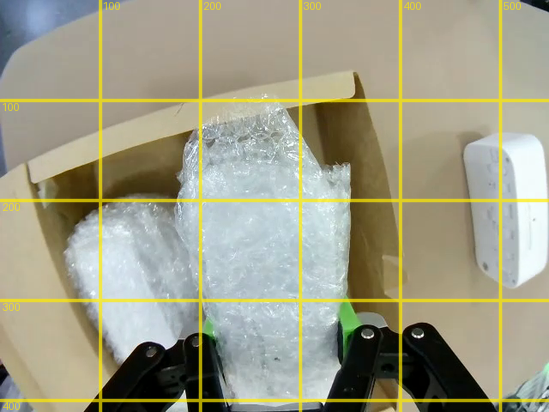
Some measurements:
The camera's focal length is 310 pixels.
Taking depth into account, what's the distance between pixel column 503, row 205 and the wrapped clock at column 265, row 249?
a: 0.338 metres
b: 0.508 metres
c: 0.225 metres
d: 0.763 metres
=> c
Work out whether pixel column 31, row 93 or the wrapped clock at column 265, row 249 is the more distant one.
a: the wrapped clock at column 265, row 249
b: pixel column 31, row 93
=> b
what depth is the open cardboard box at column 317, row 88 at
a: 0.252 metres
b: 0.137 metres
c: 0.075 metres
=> b
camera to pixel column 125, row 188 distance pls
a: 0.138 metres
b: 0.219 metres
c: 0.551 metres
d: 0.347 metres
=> b
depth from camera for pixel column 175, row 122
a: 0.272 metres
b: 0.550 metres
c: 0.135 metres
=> c
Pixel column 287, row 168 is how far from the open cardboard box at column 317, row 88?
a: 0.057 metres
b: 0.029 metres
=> a
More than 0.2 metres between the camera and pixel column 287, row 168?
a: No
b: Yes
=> a
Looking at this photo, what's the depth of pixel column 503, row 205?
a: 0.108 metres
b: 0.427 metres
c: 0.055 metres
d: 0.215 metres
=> d
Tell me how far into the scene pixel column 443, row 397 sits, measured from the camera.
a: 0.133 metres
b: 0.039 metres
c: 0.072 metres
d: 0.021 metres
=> c
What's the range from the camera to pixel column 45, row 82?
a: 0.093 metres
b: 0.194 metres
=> b
